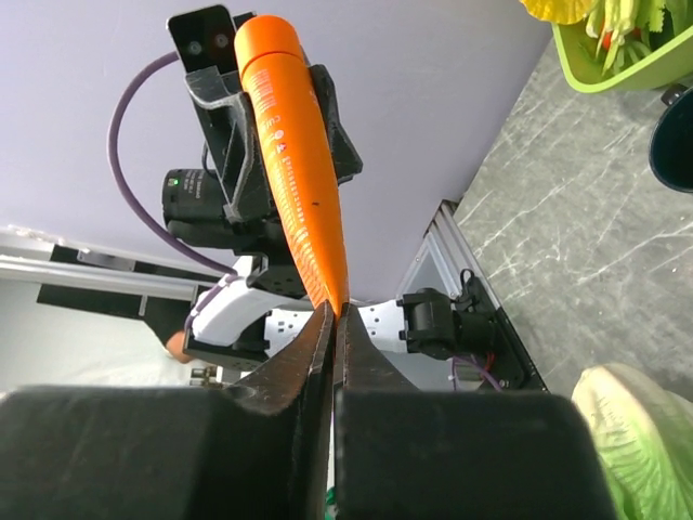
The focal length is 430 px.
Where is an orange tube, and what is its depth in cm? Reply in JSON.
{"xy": [275, 76], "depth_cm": 15.8}
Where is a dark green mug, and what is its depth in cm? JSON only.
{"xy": [672, 135], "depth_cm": 34.7}
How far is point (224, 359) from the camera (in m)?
0.563
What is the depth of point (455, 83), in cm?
68.6
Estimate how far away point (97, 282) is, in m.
0.820
